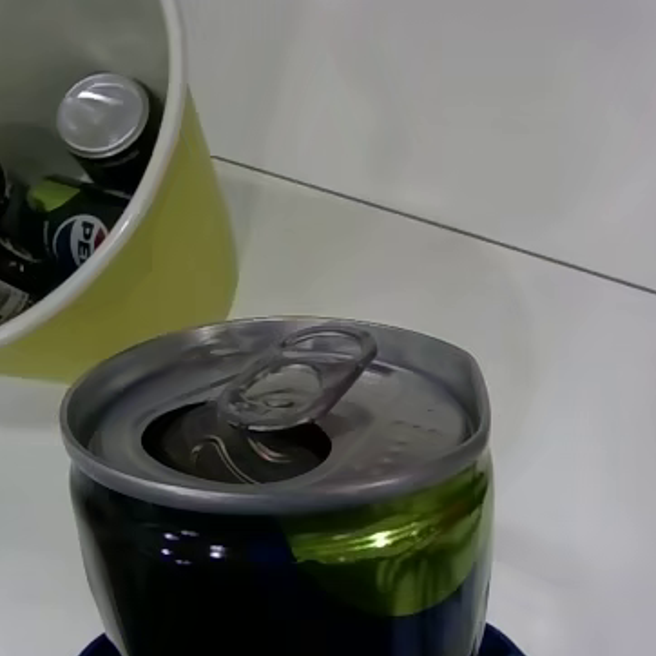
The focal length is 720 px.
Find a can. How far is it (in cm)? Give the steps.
Position in the image: (115, 131)
Endpoints: (90, 176), (123, 76)
Apparent size = sqrt((123 - 90)^2 + (176 - 76)^2) = 105 px
Real size: about 5.1 cm
Distance = focal length * real size / apparent size = 720 * 5.1 / 105 = 35.0 cm
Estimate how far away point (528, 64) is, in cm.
46.4
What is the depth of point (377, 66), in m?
0.478
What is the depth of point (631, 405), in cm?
42.7
